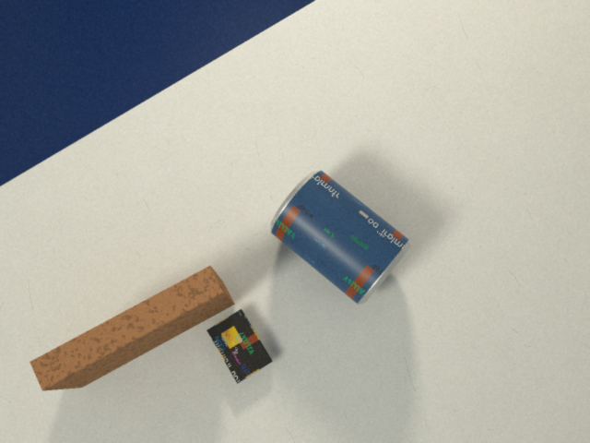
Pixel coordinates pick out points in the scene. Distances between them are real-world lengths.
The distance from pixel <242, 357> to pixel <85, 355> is 141 mm.
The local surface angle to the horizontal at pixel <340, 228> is 3°.
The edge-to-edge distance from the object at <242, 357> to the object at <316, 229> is 72 mm.
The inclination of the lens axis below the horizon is 76°.
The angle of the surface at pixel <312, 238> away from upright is 51°.
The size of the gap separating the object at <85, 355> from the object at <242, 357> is 8 mm.
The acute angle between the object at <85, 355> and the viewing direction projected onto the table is 61°.
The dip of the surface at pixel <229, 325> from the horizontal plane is 0°.
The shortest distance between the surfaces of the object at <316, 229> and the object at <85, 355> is 61 mm.
